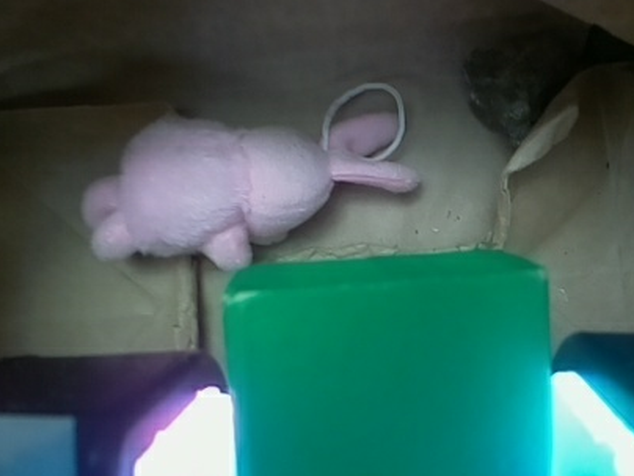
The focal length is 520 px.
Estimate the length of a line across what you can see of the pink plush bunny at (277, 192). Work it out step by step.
True span ≈ 11.9 cm
Opposite edges: (83, 195), (414, 190)
Span in the image = √((414 - 83)² + (195 - 190)²) = 331 px
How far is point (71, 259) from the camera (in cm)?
19.5
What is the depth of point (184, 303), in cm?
19.6
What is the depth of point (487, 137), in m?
0.214
